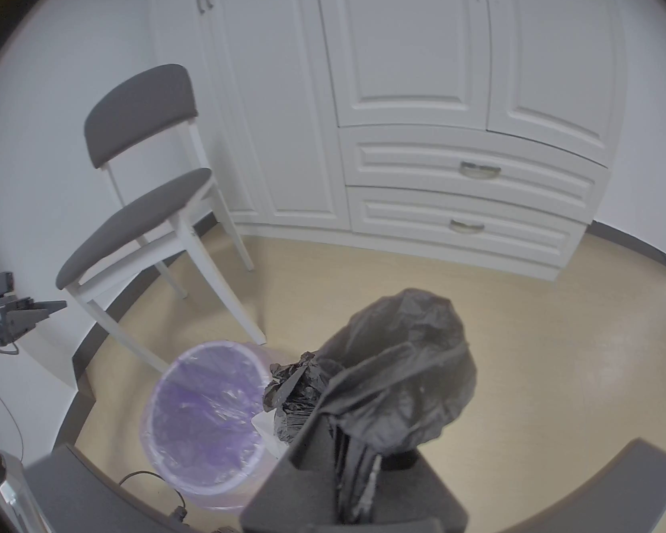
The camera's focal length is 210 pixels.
the surface at 182,275 depth value: 36.6 inches.
estimated depth of the surface at 161,306: 30.7 inches.
camera depth of the surface at 209,329: 25.2 inches.
